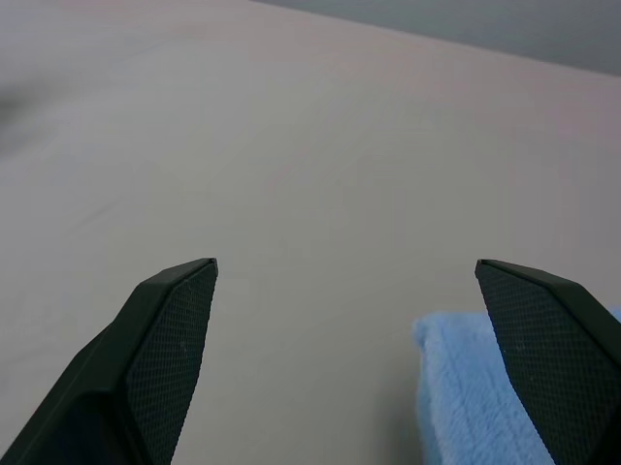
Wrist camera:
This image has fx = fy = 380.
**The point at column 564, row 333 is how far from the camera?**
6.9 cm

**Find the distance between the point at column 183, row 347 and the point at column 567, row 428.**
7.3 cm

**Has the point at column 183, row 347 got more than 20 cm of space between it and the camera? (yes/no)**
no

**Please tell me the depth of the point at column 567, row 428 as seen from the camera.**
6.8 cm

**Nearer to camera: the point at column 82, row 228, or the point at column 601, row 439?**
the point at column 601, row 439

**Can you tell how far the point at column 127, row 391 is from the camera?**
5.7 cm

